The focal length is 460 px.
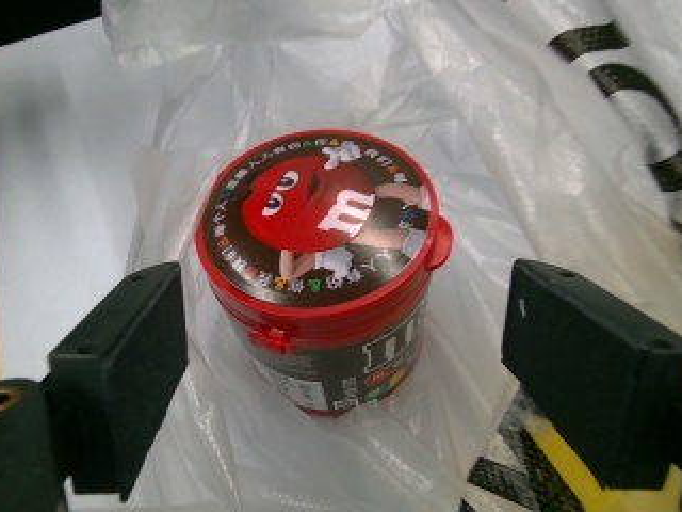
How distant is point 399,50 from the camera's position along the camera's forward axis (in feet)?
0.954

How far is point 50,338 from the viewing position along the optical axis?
0.185m

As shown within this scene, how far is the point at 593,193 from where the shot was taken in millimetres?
214

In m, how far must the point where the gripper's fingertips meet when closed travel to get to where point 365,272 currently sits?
0.007

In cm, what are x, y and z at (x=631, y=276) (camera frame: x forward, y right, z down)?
(19.1, 11.4, 0.8)

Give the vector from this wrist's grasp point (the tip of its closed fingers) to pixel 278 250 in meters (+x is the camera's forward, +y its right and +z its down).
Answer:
(0.001, -0.015, -0.008)

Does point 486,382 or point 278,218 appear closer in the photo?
point 278,218

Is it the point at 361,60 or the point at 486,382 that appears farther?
the point at 361,60

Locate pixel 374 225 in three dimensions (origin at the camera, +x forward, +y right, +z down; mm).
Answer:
(116, 8, -8)

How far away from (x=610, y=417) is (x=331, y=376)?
0.071m

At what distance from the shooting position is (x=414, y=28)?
0.303 m

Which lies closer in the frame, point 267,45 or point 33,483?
point 33,483

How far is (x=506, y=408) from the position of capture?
0.161 meters

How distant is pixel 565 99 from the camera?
25.4 cm

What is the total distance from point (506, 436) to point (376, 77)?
8.10 inches

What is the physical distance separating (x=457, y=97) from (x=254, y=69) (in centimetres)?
12.5

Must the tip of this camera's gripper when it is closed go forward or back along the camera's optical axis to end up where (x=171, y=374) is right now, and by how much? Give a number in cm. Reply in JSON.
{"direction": "back", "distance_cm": 2.6}

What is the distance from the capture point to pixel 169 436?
0.159 metres

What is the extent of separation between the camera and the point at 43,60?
31.4 cm

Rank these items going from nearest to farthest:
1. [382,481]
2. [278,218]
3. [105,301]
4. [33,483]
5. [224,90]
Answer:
[33,483], [105,301], [278,218], [382,481], [224,90]

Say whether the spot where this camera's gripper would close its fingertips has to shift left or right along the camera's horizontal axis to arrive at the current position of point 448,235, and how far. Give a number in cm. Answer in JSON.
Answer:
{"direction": "right", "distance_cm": 2.8}

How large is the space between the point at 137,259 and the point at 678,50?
310 millimetres

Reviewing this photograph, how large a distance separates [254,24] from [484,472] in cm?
29.1

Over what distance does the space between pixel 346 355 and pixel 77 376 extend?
0.234 feet

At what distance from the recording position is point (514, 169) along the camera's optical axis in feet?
0.747

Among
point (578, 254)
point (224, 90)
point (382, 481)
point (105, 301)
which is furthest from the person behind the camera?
point (224, 90)

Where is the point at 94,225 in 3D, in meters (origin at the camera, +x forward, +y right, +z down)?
(0.220, -0.122, -0.015)
